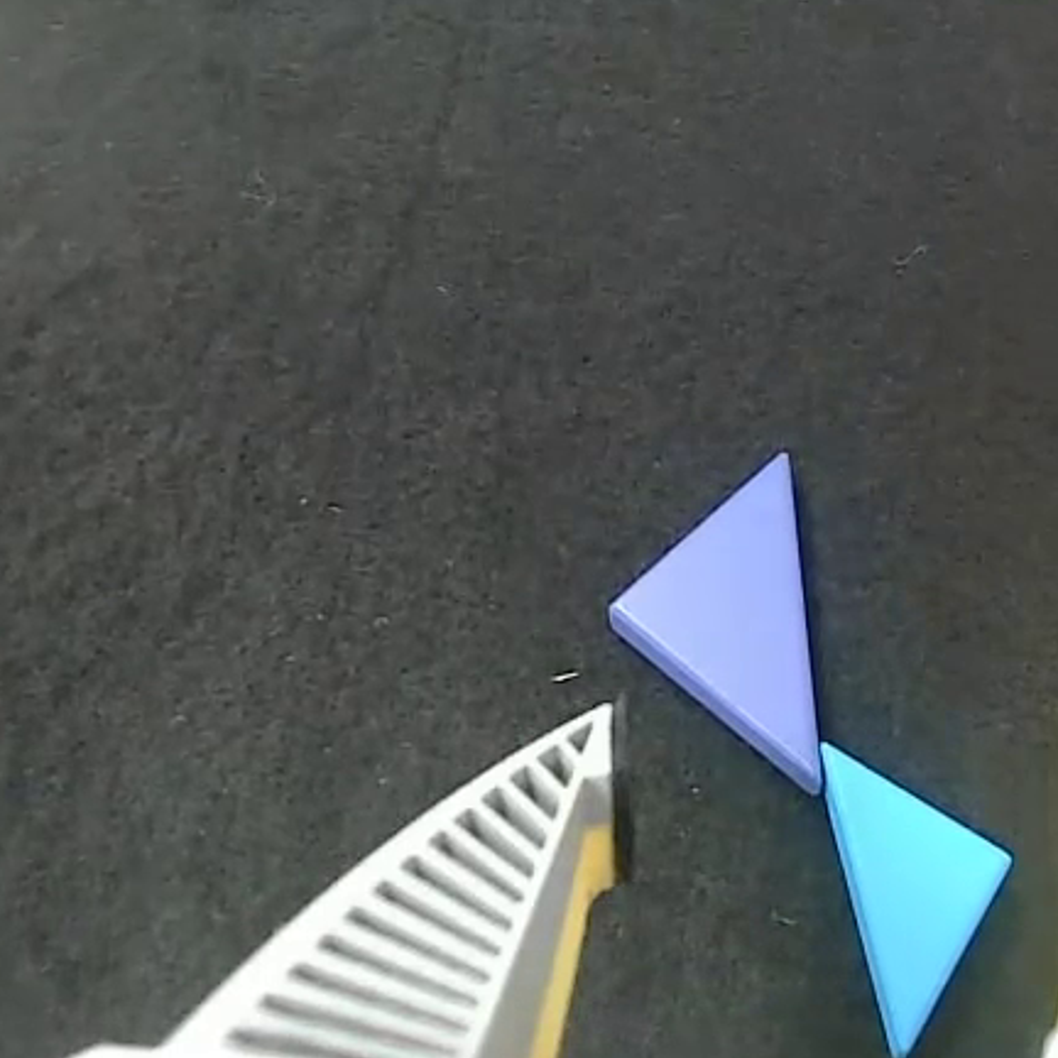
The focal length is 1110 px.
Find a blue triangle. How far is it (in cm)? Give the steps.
Location: (912, 880)
Edge pixels: (850, 905), (1009, 863)
Size in pixels = sqrt((1009 - 850)^2 + (905 - 863)^2) = 164 px
Real size: about 2.5 cm
Depth = focal length * real size / size in pixels = 1110 * 2.5 / 164 = 16.9 cm
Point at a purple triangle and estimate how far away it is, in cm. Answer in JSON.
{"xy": [733, 618], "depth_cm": 19.6}
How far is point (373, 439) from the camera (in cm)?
22.4
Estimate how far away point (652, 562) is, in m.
0.209
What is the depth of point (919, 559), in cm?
20.8
